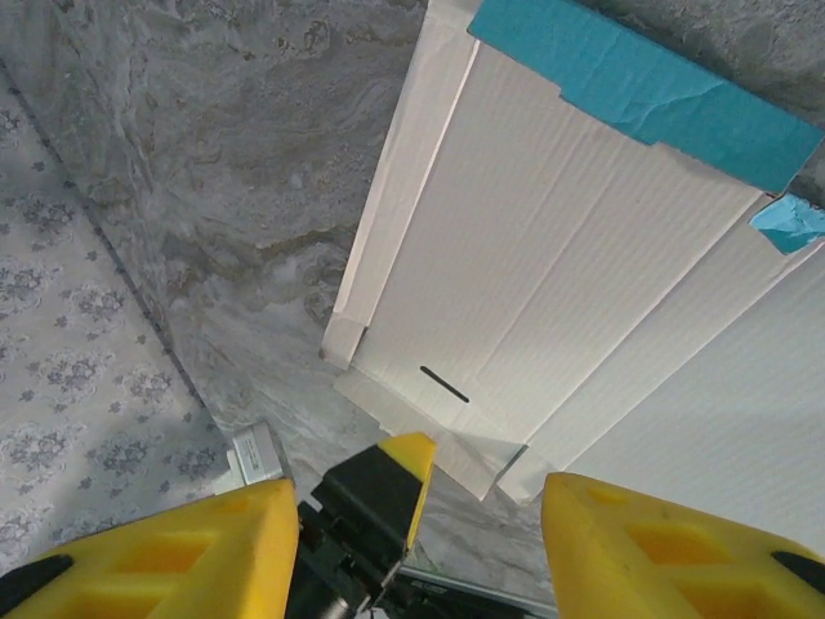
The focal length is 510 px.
Prompt: How far do I shift left or right to line up with the box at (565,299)?
Options: left by 7.8 cm | right by 7.8 cm
Response: right by 7.8 cm

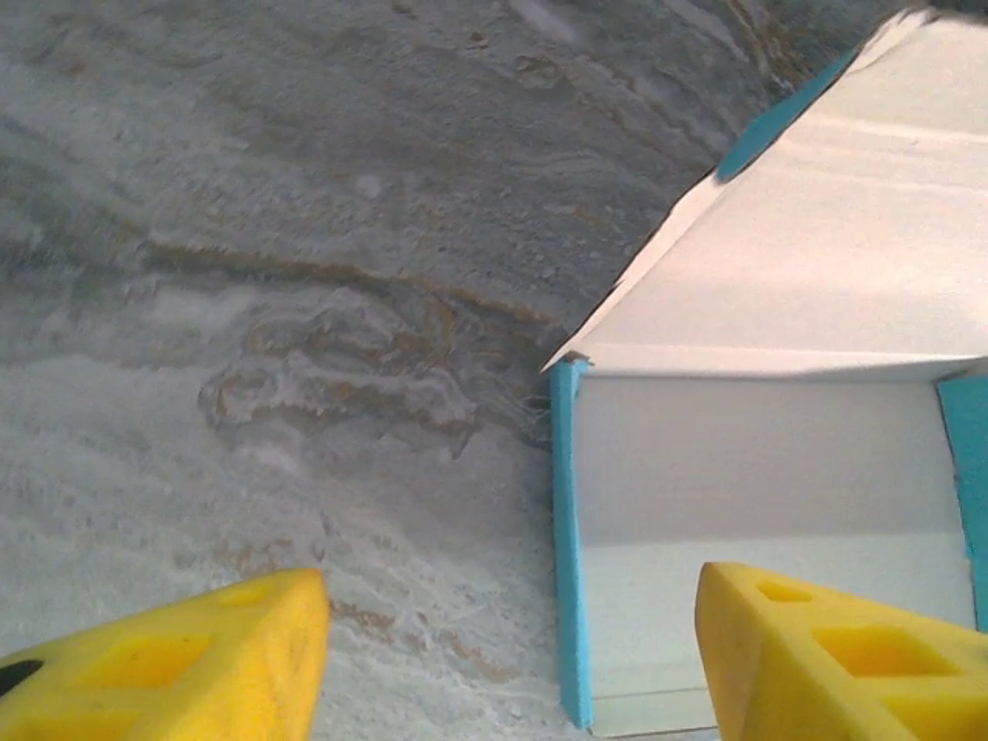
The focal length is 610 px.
Prompt: How far do I shift left or right to line up with the paper box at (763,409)?
Options: right by 11.4 cm | left by 11.4 cm
Response: right by 11.4 cm

